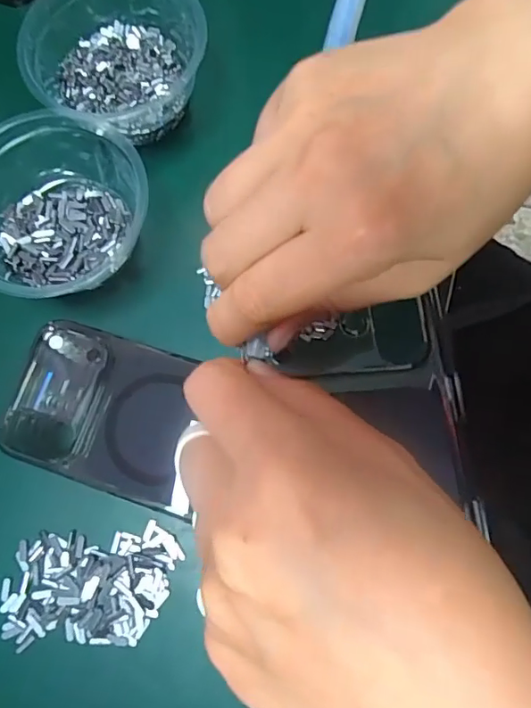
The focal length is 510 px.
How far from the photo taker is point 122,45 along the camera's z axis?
1.143 ft

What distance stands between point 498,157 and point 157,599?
10.40 inches

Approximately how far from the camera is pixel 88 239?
31.8 cm

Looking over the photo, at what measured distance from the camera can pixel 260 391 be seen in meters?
0.14

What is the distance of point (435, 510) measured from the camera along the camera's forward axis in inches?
5.03

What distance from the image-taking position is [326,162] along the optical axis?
0.14m

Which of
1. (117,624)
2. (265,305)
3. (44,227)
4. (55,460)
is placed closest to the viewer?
(265,305)

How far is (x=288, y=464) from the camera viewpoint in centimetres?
12.0

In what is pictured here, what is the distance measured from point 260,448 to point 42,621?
0.766ft

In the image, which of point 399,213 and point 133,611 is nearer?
point 399,213

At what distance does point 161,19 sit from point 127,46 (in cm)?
2.9

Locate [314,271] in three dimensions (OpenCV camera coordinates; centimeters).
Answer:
(1.4, -2.4, 15.0)

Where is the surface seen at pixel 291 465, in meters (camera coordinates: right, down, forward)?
(0.006, 0.026, 0.120)

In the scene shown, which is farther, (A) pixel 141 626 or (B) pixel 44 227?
(B) pixel 44 227

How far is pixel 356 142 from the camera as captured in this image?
142 mm

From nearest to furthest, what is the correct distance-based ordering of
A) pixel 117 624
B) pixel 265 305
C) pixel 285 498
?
pixel 285 498 < pixel 265 305 < pixel 117 624

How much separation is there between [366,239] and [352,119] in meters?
0.04

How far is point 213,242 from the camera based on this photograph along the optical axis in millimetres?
169

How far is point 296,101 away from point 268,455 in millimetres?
105

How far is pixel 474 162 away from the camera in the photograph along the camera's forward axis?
0.477ft

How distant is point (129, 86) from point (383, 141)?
0.26 meters

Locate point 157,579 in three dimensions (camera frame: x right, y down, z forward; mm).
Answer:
(-59, 124, 282)

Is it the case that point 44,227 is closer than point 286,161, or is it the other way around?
point 286,161
